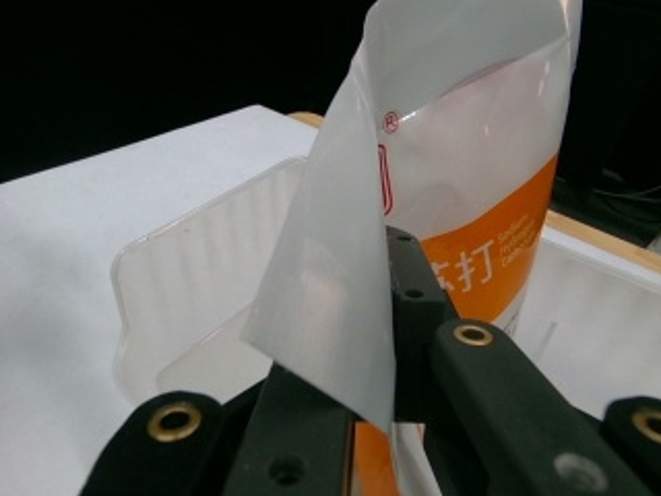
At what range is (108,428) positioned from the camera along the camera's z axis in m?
0.210

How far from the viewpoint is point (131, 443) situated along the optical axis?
0.054m

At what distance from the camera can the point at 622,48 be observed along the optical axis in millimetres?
1263

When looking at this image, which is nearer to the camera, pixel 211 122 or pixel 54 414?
pixel 54 414

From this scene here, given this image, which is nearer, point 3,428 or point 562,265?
point 562,265

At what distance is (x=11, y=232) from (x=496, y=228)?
338 millimetres

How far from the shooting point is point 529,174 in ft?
0.391

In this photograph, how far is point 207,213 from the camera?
0.651 feet

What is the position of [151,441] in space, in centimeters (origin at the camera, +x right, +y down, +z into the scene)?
(-2.2, 2.4, 5.5)

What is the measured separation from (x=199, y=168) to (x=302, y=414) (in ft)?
1.236

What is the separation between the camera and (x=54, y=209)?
1.136 feet

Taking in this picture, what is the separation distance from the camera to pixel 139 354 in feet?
0.607

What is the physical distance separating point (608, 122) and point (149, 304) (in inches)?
60.45

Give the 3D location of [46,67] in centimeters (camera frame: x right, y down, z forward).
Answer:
(-45.5, -29.0, 71.5)

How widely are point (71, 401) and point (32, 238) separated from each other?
15.3 centimetres

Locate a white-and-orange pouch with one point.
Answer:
(430, 187)

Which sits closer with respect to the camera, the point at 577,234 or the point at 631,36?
the point at 577,234

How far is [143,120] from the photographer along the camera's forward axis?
895mm
